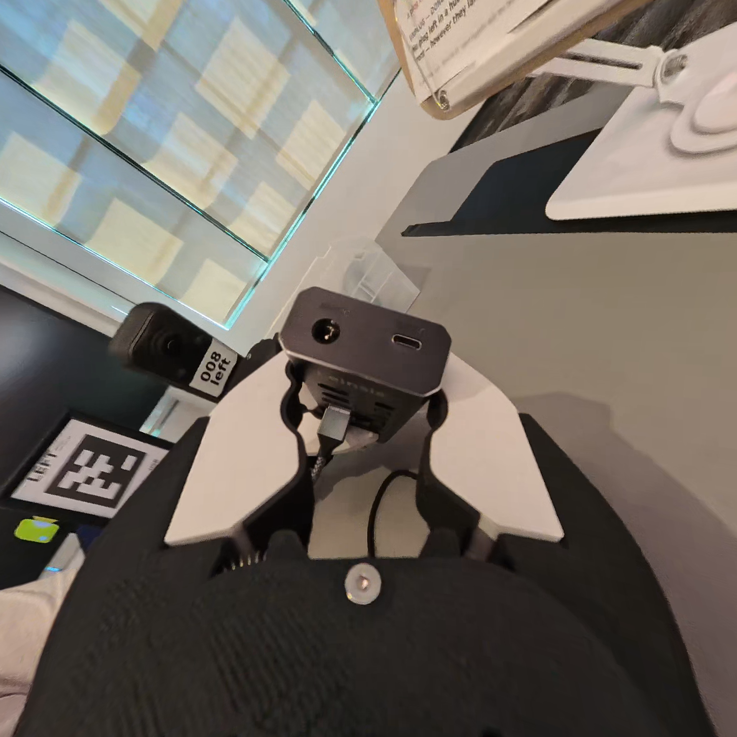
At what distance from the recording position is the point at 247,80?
7.319 feet

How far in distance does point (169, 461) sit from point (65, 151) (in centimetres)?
318.8

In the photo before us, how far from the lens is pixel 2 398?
112.7 cm

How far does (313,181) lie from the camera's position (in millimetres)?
2574

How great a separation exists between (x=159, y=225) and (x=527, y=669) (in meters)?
3.06

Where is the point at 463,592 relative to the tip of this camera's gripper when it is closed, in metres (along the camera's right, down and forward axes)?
(0.016, 0.042, -0.096)

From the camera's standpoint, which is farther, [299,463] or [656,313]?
[656,313]

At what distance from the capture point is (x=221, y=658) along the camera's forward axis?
43 mm

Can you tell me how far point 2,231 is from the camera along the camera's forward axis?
2.08 meters

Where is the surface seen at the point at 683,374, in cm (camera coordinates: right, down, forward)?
(15.9, 0.3, 15.6)

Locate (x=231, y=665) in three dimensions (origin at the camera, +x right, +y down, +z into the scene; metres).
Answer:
(-0.019, 0.040, 0.042)

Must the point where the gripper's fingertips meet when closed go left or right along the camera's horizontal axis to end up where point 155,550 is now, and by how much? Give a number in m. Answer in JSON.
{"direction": "left", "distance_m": 0.039}

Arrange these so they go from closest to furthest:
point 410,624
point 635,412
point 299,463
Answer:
point 410,624 < point 299,463 < point 635,412

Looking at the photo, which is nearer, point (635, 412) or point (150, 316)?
point (635, 412)

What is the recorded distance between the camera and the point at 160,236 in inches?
94.23

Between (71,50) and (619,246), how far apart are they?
3.27 metres

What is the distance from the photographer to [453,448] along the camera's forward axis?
8.0 centimetres

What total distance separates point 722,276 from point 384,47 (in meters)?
3.32

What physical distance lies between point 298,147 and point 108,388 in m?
2.25

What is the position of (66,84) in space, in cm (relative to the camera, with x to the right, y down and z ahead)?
(-193.2, -181.4, 197.6)

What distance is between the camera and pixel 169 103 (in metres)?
2.15

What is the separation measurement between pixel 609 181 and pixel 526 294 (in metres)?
0.11

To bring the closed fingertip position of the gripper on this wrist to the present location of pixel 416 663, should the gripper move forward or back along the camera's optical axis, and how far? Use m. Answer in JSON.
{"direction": "back", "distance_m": 0.103}

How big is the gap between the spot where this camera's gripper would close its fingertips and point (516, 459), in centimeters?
8.3

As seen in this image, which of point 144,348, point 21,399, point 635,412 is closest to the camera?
point 635,412

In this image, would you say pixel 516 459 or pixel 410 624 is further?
pixel 516 459

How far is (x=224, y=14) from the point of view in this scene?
6.821ft
